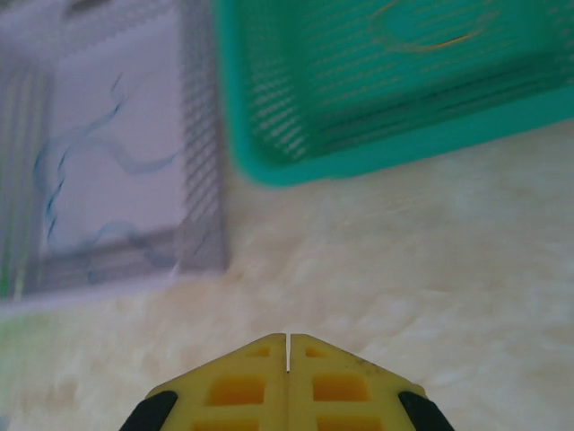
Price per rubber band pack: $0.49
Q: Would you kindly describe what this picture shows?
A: A yellow gripper points toward a pale, mottled surface where a green basket and a greyish basket holding some blue strands sit side by side.
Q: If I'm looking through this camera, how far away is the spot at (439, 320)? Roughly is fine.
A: Roughly 26 cm from the viewpoint.
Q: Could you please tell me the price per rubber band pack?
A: $0.49
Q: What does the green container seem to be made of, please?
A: Plastic
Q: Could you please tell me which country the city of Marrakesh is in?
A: Morocco
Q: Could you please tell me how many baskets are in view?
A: There are two baskets in view.
